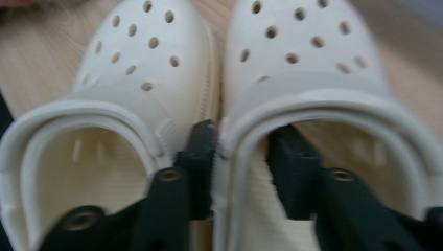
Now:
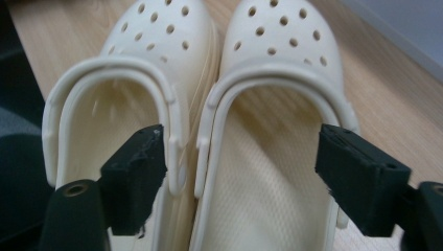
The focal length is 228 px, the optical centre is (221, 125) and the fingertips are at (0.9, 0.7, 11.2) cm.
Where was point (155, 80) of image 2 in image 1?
[131, 127]
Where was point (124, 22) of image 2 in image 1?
[98, 41]
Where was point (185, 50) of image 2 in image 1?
[175, 68]
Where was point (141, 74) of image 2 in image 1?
[113, 121]
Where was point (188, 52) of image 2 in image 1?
[179, 71]
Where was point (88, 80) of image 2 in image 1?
[46, 135]
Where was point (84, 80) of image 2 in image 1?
[41, 136]
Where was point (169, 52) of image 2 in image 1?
[155, 74]
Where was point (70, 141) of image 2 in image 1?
[40, 209]
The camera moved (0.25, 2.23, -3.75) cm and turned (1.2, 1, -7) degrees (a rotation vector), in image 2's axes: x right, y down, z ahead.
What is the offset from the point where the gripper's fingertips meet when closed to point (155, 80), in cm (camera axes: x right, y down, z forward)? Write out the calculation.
In image 1: (131, 127)
Lens distortion: small
Corrected for the turn = (131, 127) rotated by (-1.2, -1, 7) degrees = (127, 120)
Shift in y = 120 - 80 = 40 px
Pixels from centre = 120 - 125 = -5 px
Depth = (focal length × move down - pixels from centre × move ahead) / shift = (228 × 2.23 - (-5) × (-3.75)) / 40 = (508.44 - 18.75) / 40 = 489.69 / 40 = 12.2 cm
Right of the camera = (x - centre x) × depth / focal length = (155 - 221) × 12.2 / 228 = -3.5 cm
Down from the camera = (y - centre y) × depth / focal length = (80 - 125) × 12.2 / 228 = -2.4 cm
Offset = (right, down, depth) - fingertips = (-3.5, -2.4, 12.2) - (0.9, 0.7, 11.2) = (-4.4, -3.1, 1.0) cm
Would closing now pinch that exact spot? no
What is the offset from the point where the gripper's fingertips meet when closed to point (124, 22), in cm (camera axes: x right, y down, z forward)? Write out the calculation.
In image 1: (98, 41)
Lens distortion: small
Corrected for the turn = (98, 41) rotated by (-1.2, -1, 7) degrees = (105, 31)
Shift in x = 105 - 124 = -19 px
Pixels from centre = 105 - 221 = -116 px
Depth = (focal length × move right - pixels from centre × move ahead) / shift = (228 × 0.25 - (-116) × (-3.75)) / (-19) = (57 - 435) / (-19) = -378 / (-19) = 19.9 cm
Right of the camera = (x - centre x) × depth / focal length = (124 - 221) × 19.9 / 228 = -8.5 cm
Down from the camera = (y - centre y) × depth / focal length = (22 - 125) × 19.9 / 228 = -9.0 cm
Offset = (right, down, depth) - fingertips = (-8.5, -9.0, 19.9) - (0.9, 0.7, 11.2) = (-9.4, -9.7, 8.7) cm
Would closing now pinch that exact spot? no
